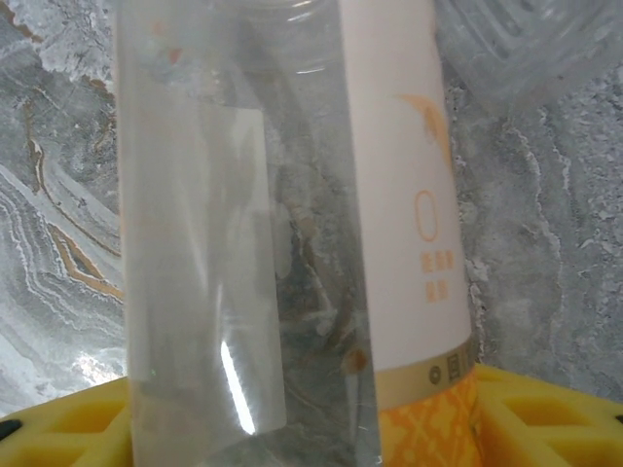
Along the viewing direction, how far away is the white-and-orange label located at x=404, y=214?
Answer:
Its depth is about 5.1 cm.
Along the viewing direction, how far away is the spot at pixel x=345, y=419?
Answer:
Its depth is about 9.8 cm.
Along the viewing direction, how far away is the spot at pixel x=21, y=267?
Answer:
Its depth is about 10.6 cm.
